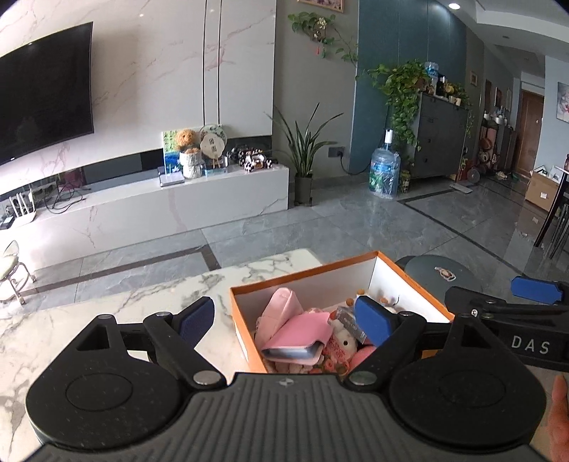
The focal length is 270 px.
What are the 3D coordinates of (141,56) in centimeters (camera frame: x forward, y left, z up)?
(114.3, 86.7, 109.3)

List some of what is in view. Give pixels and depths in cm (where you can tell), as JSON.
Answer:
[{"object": "marble bench", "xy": [106, 308]}, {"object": "pink wallet", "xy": [294, 337], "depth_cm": 33.1}]

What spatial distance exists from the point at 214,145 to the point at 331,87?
1076 millimetres

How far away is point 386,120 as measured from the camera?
7.492 ft

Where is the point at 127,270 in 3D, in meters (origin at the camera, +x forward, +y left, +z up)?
(1.231, 0.843, -0.175)

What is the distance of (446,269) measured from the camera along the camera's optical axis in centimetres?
63.7

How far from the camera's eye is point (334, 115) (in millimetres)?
2027

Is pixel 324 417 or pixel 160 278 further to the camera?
pixel 160 278

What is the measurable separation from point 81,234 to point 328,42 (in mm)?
2194

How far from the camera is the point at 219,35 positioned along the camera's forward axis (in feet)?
4.263

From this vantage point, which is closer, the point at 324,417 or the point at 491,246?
the point at 324,417

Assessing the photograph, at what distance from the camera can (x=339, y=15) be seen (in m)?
1.558

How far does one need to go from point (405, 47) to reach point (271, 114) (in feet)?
5.531

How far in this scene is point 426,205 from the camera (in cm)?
210.4

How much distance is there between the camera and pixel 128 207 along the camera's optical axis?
1.323 m

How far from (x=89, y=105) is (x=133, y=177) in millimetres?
589

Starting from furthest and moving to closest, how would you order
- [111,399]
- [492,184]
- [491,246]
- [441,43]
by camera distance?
[492,184] → [441,43] → [491,246] → [111,399]

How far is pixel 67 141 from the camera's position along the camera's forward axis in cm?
114.0
